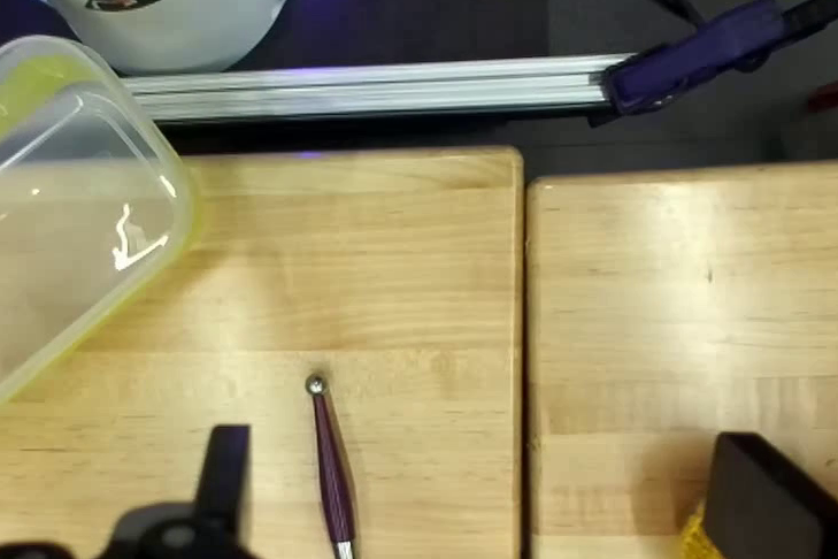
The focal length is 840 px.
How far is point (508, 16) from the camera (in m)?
0.474
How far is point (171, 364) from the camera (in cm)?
43.1
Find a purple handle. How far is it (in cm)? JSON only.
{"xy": [327, 441], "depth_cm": 42.4}
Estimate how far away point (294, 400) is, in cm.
42.8
